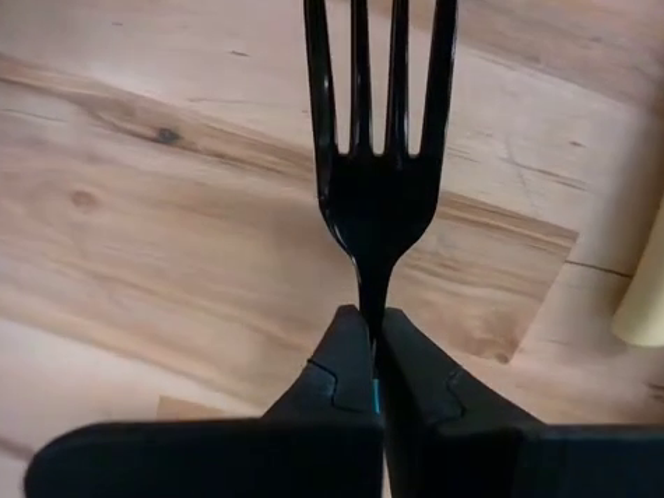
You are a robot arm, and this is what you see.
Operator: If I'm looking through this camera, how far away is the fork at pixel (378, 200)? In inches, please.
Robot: The camera is 3.7 in from the fork at pixel (378, 200).
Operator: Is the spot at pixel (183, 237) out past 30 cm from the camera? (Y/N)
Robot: N.
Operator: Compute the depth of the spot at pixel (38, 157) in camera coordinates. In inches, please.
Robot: 4.5 in or so.
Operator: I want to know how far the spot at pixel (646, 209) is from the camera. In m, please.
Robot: Approximately 0.113 m.
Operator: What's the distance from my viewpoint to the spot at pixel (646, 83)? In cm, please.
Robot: It's 10.1 cm away.
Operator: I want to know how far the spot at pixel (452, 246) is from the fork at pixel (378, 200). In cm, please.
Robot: About 3.5 cm.
